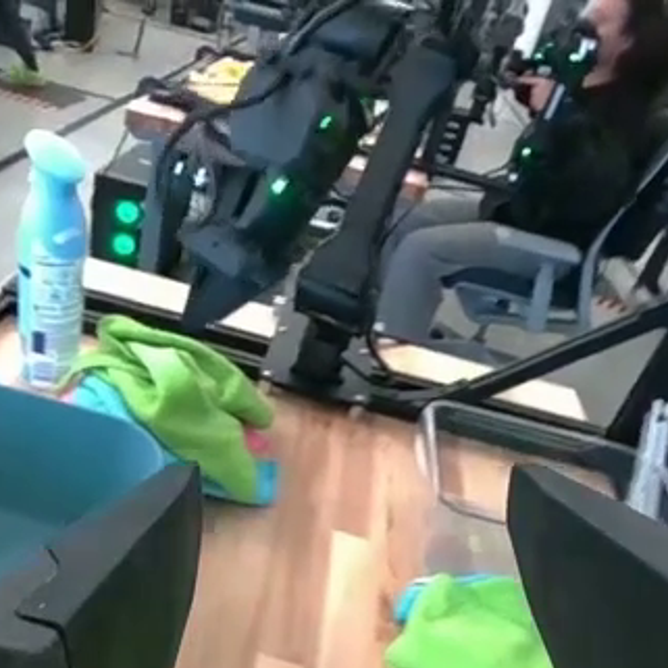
- Would the towel at (467,656) remain out ahead of the end effector after it moves 700 millimetres forward? Yes or no?
- No.
- Looking at this frame, should the TCP go left to align with the towel at (467,656)? Yes or no?
- No.
- Relative to the claw's center line in the wrist camera, how far up or down is the towel at (467,656)?
- Down 296 millimetres.
